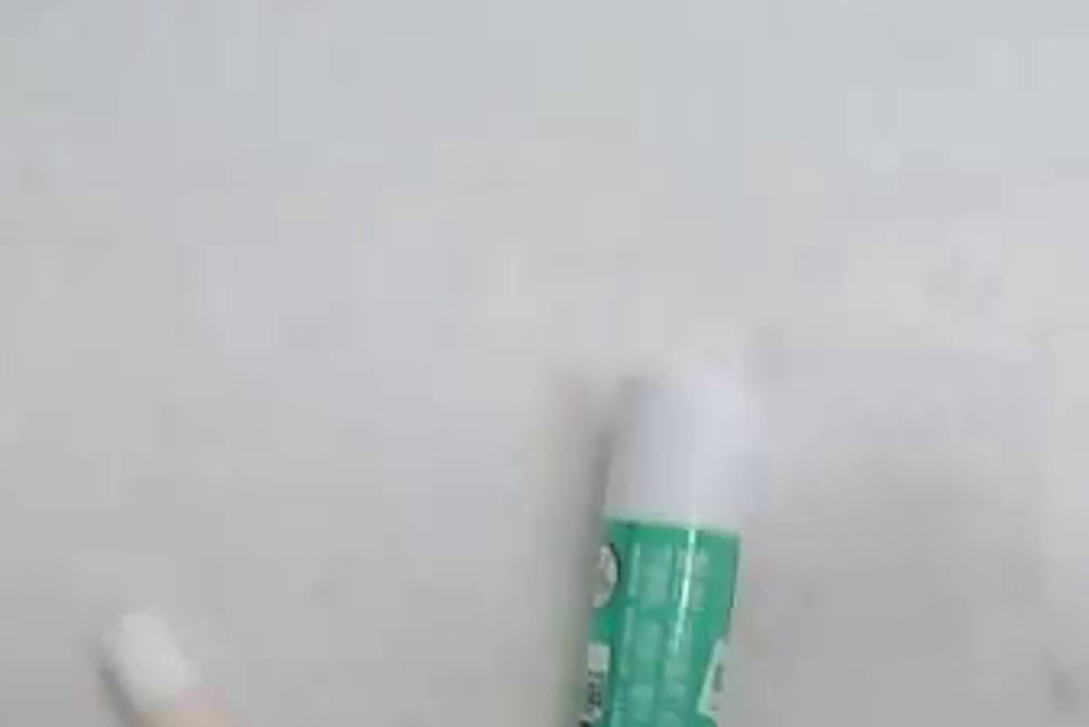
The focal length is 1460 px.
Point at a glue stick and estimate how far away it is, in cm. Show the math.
Pixel: (680, 483)
Endpoints: (592, 588), (733, 609)
Span in pixels = sqrt((733 - 592)^2 + (609 - 588)^2) = 143 px
Physical span ≈ 1.9 cm
Distance from the camera = focal length * physical span / span in pixels = 1460 * 1.9 / 143 = 19.4 cm
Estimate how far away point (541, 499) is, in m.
0.21
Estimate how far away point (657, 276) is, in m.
0.21
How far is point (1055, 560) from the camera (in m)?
0.20
